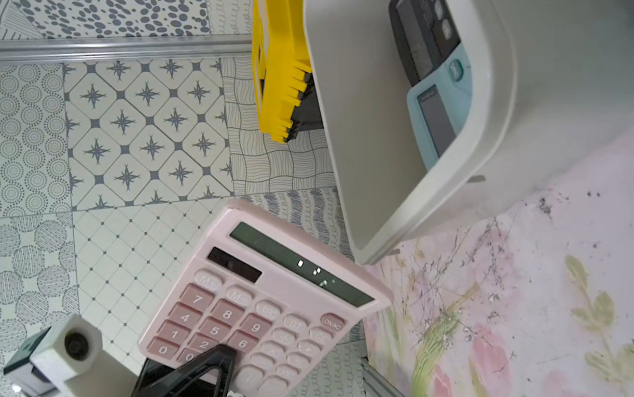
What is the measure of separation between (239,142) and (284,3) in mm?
422

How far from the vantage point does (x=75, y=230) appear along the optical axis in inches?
28.77

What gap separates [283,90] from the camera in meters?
0.545

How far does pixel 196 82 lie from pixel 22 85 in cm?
35.4

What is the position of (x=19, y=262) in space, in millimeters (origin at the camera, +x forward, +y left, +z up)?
(700, 605, -123)

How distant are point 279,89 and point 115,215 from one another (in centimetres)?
46.9

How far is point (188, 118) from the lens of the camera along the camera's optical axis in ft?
2.691

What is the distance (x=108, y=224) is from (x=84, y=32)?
1.232 ft

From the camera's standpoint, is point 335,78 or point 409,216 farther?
point 335,78

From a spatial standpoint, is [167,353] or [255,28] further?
[255,28]

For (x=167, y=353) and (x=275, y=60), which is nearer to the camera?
(x=167, y=353)

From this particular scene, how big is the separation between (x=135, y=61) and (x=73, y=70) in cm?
12.7

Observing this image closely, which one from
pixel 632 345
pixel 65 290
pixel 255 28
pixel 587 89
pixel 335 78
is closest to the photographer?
pixel 587 89

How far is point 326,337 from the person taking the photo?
0.234 metres

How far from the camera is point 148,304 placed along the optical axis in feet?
2.424

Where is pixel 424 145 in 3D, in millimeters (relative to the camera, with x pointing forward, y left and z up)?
(309, -93, 42)

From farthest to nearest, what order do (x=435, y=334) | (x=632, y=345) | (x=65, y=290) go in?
1. (x=65, y=290)
2. (x=435, y=334)
3. (x=632, y=345)

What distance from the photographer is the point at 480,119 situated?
138mm

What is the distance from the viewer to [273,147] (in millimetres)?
851

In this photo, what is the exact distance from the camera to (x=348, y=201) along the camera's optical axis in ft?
1.073

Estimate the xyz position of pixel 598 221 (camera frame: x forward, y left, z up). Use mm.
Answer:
(242, -196, -16)

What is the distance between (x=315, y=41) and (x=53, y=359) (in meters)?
0.358

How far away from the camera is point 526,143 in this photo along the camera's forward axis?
175mm
